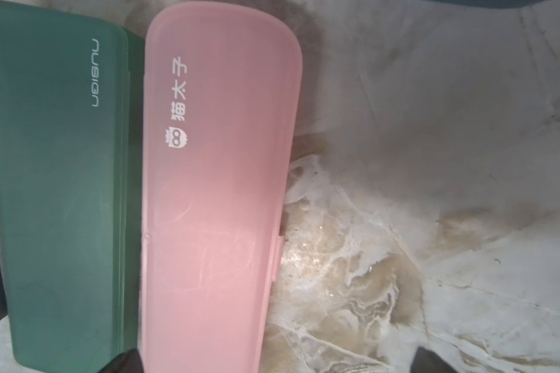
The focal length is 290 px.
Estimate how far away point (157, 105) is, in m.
0.137
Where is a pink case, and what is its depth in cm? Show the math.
Location: (219, 196)
Opposite edges: (142, 204), (281, 218)
Size in the image = sqrt((281 - 142)^2 + (218 - 204)^2) = 140 px
Physical size: about 7.3 cm
Distance from the camera = focal length * physical size / size in the image = 290 * 7.3 / 140 = 15.1 cm
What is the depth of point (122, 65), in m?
0.132
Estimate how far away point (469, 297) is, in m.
0.165
